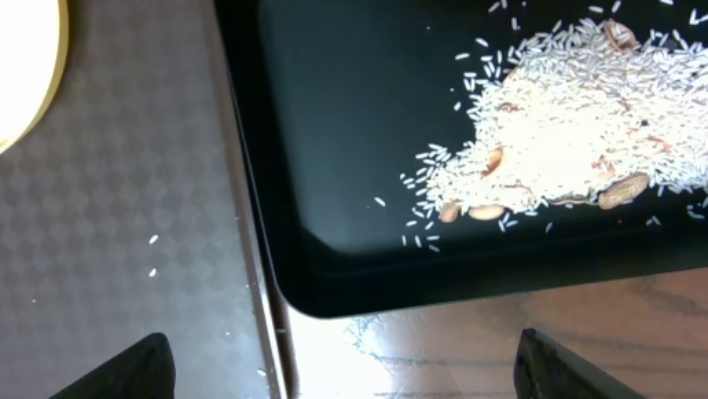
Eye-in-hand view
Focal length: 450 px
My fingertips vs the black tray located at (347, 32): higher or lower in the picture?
lower
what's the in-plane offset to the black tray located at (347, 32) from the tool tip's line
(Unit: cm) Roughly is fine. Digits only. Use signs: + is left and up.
(-1, +6)
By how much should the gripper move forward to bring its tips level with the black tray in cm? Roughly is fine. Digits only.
19
